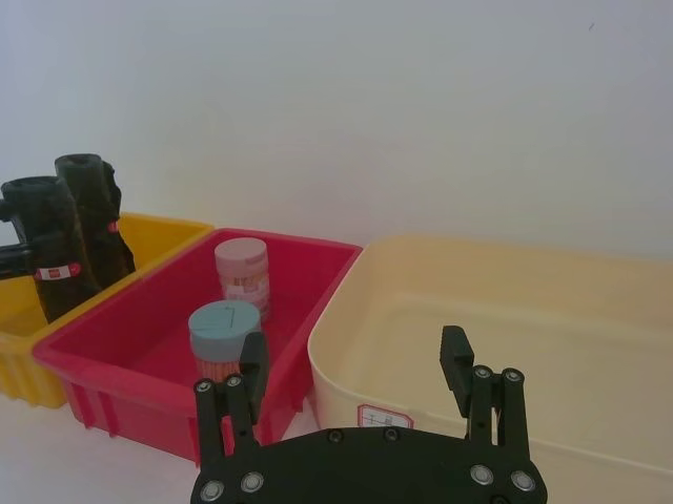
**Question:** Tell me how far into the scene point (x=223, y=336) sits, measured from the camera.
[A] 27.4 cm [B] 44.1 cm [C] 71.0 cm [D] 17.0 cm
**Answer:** [A] 27.4 cm

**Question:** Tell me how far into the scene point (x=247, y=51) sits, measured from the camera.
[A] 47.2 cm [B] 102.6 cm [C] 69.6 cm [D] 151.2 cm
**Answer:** [A] 47.2 cm

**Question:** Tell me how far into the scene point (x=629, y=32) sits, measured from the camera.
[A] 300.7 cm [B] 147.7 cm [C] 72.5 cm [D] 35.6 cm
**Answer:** [D] 35.6 cm

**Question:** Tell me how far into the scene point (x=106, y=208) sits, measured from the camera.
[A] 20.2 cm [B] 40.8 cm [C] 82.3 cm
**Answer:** [B] 40.8 cm

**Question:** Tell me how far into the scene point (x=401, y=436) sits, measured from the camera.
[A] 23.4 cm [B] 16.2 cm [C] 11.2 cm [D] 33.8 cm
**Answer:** [C] 11.2 cm

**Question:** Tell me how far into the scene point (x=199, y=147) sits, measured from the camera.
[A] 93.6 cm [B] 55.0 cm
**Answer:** [B] 55.0 cm

